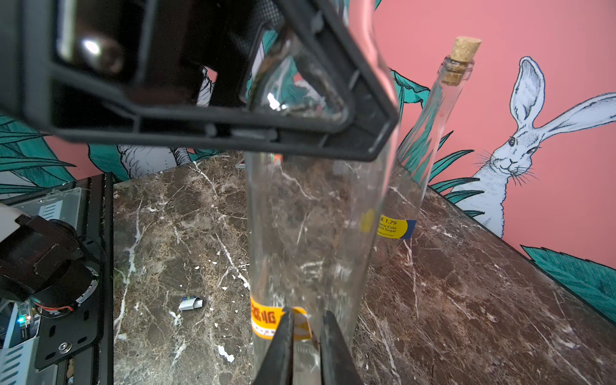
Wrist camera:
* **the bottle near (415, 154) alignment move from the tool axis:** right 13.8 cm, up 1.2 cm
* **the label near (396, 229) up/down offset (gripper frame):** down 9.9 cm
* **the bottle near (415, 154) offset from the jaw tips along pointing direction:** 20.5 cm
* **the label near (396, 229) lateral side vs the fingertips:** right
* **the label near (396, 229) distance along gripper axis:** 21.3 cm
